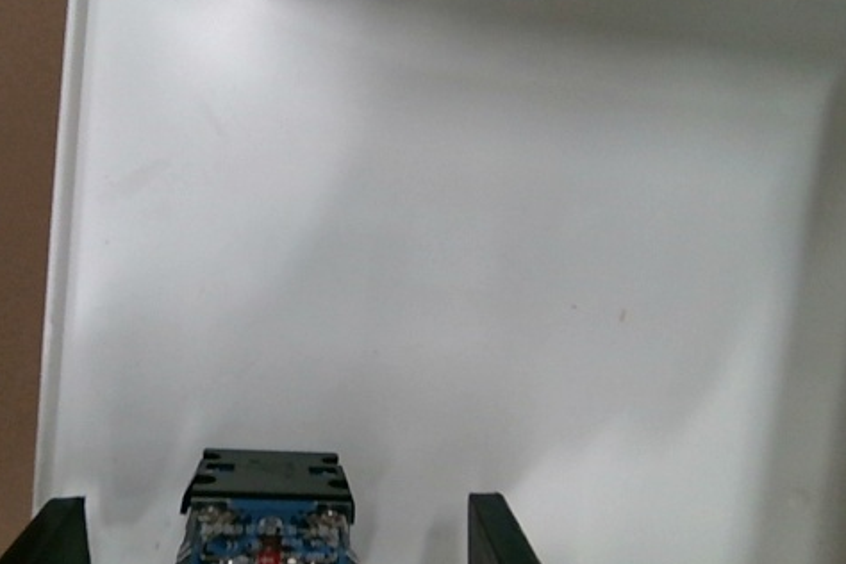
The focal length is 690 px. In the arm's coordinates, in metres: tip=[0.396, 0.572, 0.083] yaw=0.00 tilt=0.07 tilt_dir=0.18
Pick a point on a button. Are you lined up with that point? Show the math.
Button: at (268, 563)
Where the gripper would land: (278, 513)
Error right in the picture ~ -0.002 m
Error up in the picture ~ 0.002 m
Picture right, in the arm's axes = (cos(yaw), sin(yaw)) = (cos(0.00), sin(0.00)) = (1.000, 0.000)
Picture up, in the arm's axes = (-sin(yaw), cos(yaw)) = (0.000, 1.000)
Move = error right * picture right + error up * picture up = -0.002 * (1.000, 0.000) + 0.002 * (0.000, 1.000) = (-0.002, 0.002) m
New position = tip + move = (0.396, 0.572) + (-0.002, 0.002) = (0.394, 0.574) m
Distance to move = sqrt((-0.002)**2 + 0.002**2) = 0.003 m
Lined up (within 0.02 m)? 0.003 < 0.02, so yes
